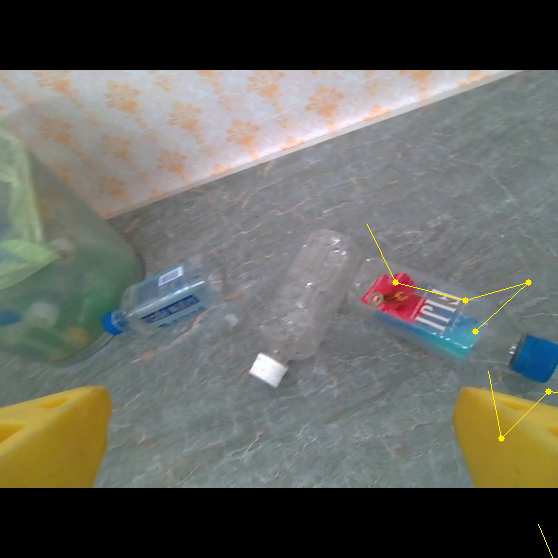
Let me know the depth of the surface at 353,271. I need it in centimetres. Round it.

35 cm.

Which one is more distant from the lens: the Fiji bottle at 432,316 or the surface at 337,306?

The surface at 337,306.

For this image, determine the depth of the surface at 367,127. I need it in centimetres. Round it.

51 cm.

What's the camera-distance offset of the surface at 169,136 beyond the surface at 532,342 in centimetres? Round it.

33 cm.

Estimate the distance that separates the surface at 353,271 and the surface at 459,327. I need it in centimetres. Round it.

12 cm.

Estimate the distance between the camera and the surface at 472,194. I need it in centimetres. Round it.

38 cm.

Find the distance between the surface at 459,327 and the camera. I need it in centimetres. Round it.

26 cm.

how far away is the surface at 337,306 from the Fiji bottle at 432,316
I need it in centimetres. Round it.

10 cm.

